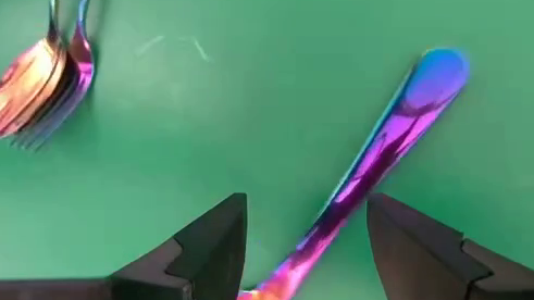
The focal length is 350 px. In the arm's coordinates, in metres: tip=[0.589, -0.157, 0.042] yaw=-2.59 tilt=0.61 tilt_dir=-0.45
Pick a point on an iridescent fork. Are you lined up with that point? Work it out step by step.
Iridescent fork: at (33, 137)
Where the gripper would land, going straight down: (332, 208)
Offset right in the image ≈ -0.158 m
Offset up in the image ≈ 0.036 m
Image right, in the arm's axes = (cos(yaw), sin(yaw)) = (cos(-2.59), sin(-2.59)) = (-0.852, -0.524)
Image up, in the arm's axes = (-sin(yaw), cos(yaw)) = (0.524, -0.852)
Move = offset right * image right + offset up * image up = -0.158 * (-0.852, -0.524) + 0.036 * (0.524, -0.852) = (0.153, 0.052) m
Target = tip + move = (0.589, -0.157) + (0.153, 0.052) = (0.742, -0.105) m
Length of the move = sqrt(0.153^2 + 0.052^2) = 0.162 m
Lined up (within 0.02 m)? 0.162 >= 0.02, so no
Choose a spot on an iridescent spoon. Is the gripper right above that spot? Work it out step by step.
Iridescent spoon: at (436, 78)
Where the gripper would land, going straight down: (332, 208)
Offset right in the image ≈ 0.039 m
Offset up in the image ≈ 0.046 m
Image right, in the arm's axes = (cos(yaw), sin(yaw)) = (cos(-2.59), sin(-2.59)) = (-0.852, -0.524)
Image up, in the arm's axes = (-sin(yaw), cos(yaw)) = (0.524, -0.852)
Move = offset right * image right + offset up * image up = 0.039 * (-0.852, -0.524) + 0.046 * (0.524, -0.852) = (-0.009, -0.060) m
Target = tip + move = (0.589, -0.157) + (-0.009, -0.060) = (0.580, -0.217) m
Length of the move = sqrt((-0.009)^2 + (-0.060)^2) = 0.061 m
Lined up (within 0.02 m)? 0.061 >= 0.02, so no
